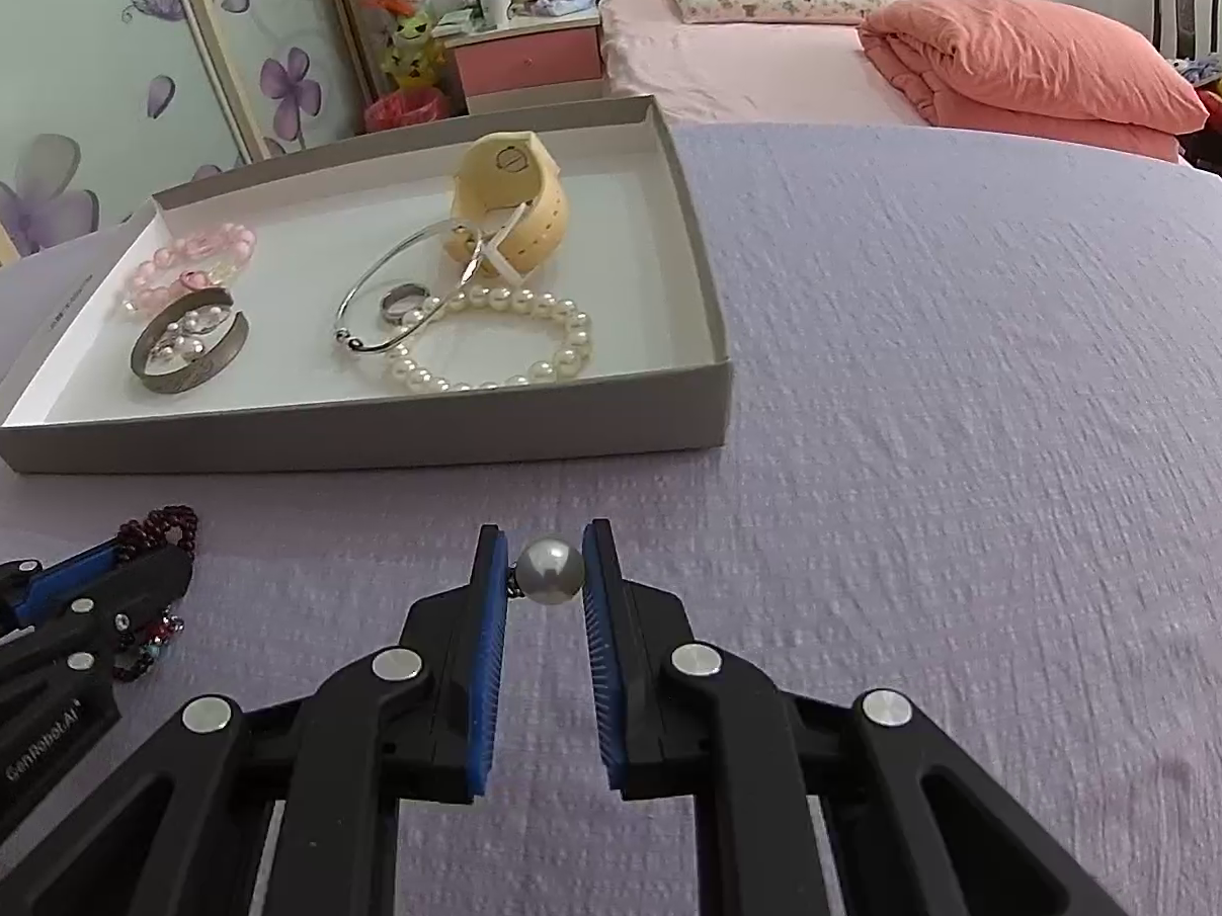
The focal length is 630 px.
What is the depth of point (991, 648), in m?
0.122
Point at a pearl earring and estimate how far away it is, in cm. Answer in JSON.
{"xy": [551, 570], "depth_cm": 11.8}
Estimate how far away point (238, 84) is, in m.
1.272
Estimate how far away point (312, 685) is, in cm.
14.8
